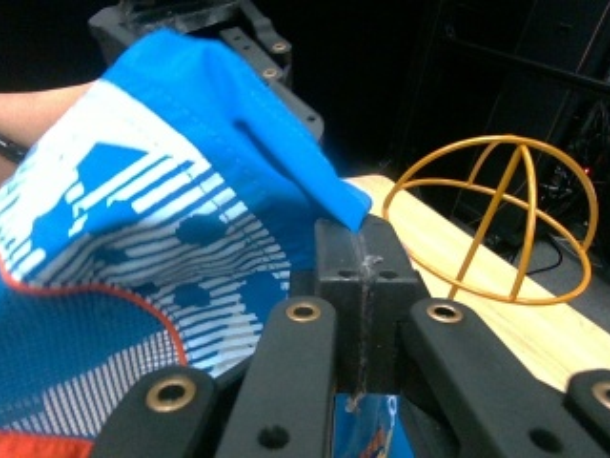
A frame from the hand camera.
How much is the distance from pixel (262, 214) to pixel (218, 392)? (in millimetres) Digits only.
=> 47
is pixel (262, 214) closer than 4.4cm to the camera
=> No
